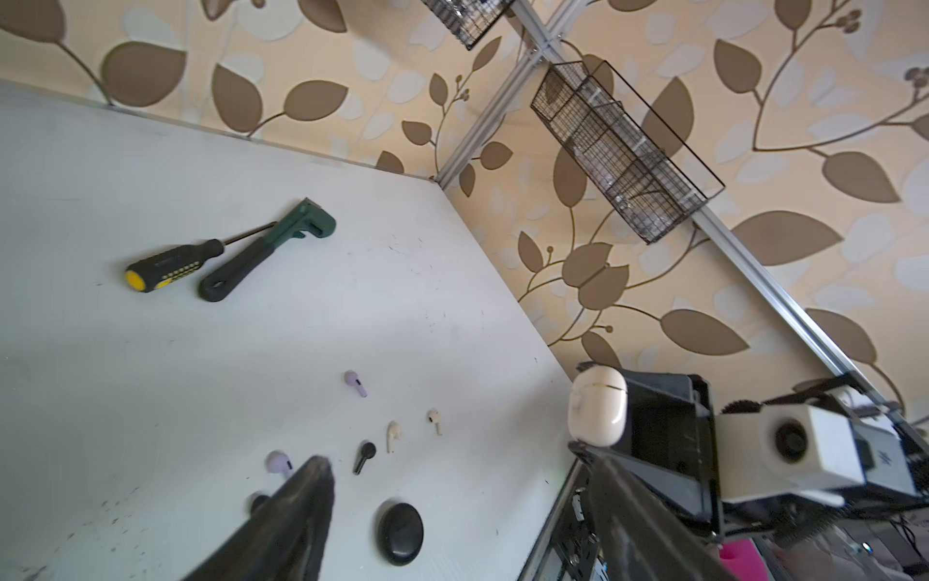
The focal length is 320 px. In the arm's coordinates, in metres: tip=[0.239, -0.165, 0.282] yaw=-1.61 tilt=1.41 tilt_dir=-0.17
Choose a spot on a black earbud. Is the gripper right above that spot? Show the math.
Black earbud: at (364, 455)
Where the gripper would land: below the image
Offset right in the image ≈ 0.075 m
Offset up in the image ≈ 0.128 m
Image right, in the arm's axes = (cos(yaw), sin(yaw)) = (cos(-1.61), sin(-1.61)) = (-0.039, -0.999)
Image up, in the arm's axes = (-sin(yaw), cos(yaw)) = (0.999, -0.039)
Move = offset right × image right + offset up × image up = 0.075 × (-0.039, -0.999) + 0.128 × (0.999, -0.039) = (0.125, -0.080) m
Target = tip + move = (0.239, -0.165) + (0.125, -0.080) = (0.364, -0.245) m
Length of the move = √(0.125² + (-0.080)²) = 0.148 m
Lined up (within 0.02 m)? 0.148 ≥ 0.02, so no
